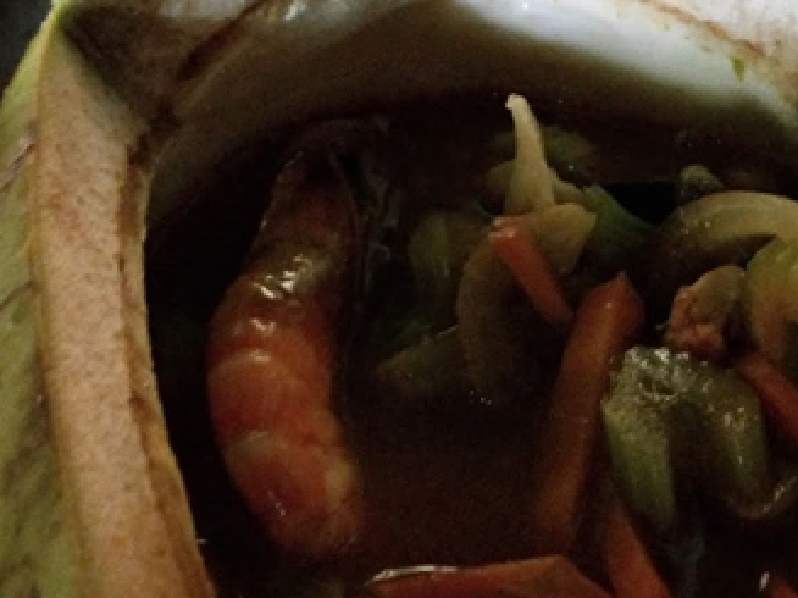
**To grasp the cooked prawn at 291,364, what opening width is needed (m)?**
0.018 m

